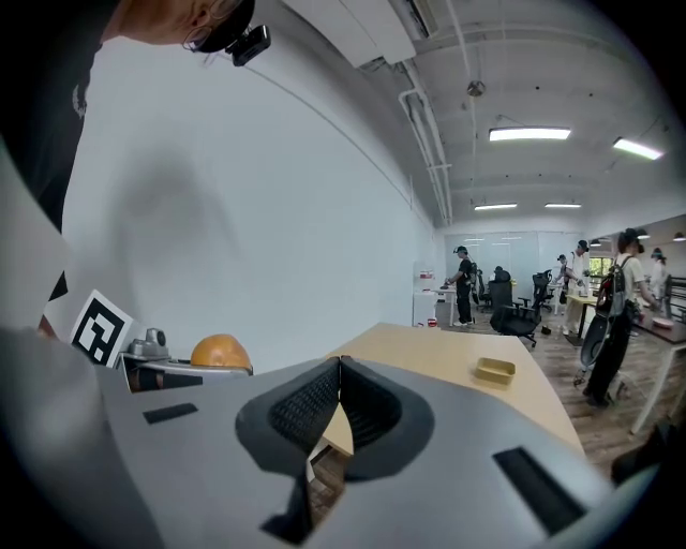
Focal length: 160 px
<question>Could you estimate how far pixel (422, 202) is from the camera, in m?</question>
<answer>3.01 meters</answer>
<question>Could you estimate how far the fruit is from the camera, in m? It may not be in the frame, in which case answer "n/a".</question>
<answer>0.12 meters</answer>
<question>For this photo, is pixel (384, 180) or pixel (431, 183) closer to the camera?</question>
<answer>pixel (384, 180)</answer>
